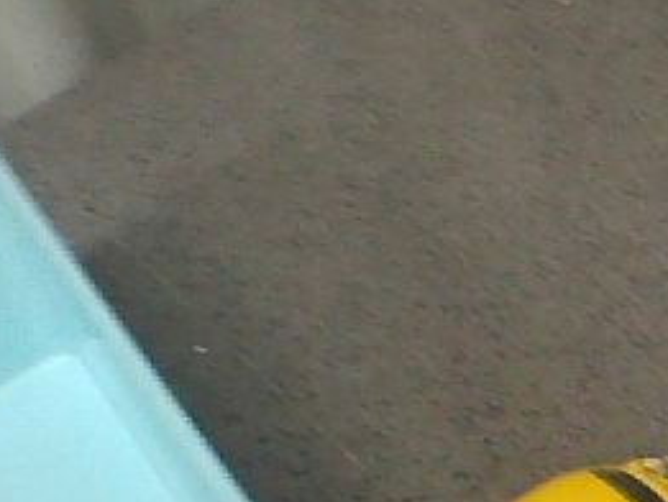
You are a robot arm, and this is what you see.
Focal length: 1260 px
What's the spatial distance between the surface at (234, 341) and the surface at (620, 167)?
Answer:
approximately 152 mm
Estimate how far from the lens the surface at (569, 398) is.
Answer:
approximately 379 mm
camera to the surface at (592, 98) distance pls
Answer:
approximately 488 mm
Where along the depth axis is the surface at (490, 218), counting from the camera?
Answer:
approximately 453 mm
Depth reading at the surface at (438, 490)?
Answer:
approximately 367 mm
